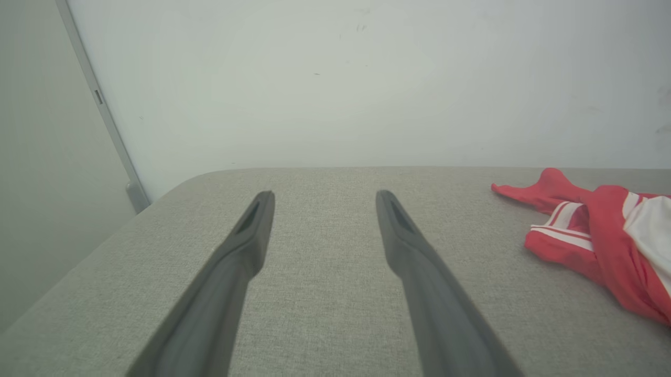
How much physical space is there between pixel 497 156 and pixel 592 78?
0.855 feet

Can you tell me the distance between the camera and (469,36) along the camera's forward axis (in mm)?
544

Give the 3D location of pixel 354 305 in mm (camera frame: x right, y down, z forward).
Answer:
(20, 115, 235)

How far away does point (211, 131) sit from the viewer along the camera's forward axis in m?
0.721

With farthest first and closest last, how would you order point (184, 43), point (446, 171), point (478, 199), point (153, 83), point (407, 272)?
point (153, 83)
point (184, 43)
point (446, 171)
point (478, 199)
point (407, 272)

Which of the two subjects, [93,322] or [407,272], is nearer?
[407,272]

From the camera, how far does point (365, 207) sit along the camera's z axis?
36.5cm

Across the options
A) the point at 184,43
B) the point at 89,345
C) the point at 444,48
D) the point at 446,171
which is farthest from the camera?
the point at 184,43

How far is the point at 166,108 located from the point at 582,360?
902mm

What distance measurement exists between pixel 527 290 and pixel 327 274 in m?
0.190

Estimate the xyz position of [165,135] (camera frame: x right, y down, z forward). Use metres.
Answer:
(-0.489, -0.136, 0.744)

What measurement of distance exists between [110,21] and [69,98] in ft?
0.719

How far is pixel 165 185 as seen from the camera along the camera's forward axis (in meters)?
0.836

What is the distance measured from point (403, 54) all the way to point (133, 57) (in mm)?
679

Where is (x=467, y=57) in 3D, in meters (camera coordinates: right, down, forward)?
(0.303, -0.278, 0.564)

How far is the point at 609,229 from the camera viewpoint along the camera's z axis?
8.47 inches

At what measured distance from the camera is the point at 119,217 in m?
0.772

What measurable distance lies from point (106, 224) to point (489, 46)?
3.625 ft

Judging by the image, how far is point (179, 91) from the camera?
2.212 feet

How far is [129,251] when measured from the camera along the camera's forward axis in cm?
33.6

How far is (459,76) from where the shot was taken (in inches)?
22.99

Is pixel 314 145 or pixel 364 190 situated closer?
pixel 364 190

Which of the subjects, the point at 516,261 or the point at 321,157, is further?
the point at 321,157
